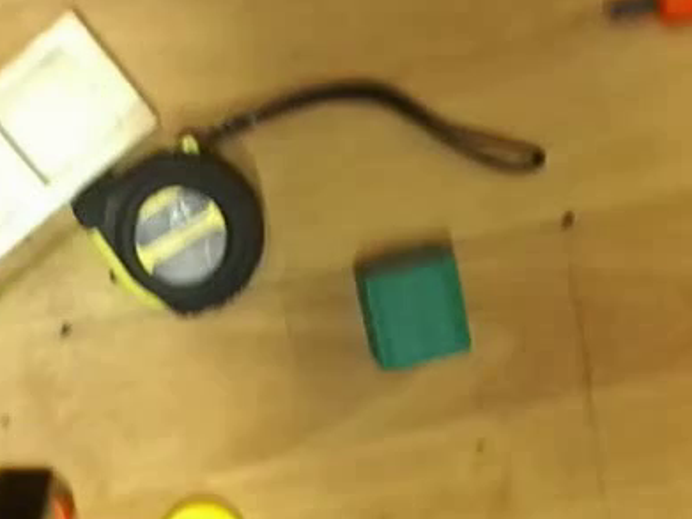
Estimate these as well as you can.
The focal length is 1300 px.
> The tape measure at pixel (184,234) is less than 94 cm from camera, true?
yes
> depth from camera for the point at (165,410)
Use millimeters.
545 mm
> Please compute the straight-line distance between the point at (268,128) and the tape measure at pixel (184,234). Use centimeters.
6.2 cm
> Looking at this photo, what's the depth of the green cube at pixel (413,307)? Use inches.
20.7 in
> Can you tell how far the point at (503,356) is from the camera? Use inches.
22.4 in
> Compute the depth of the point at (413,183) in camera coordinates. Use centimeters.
54.7 cm
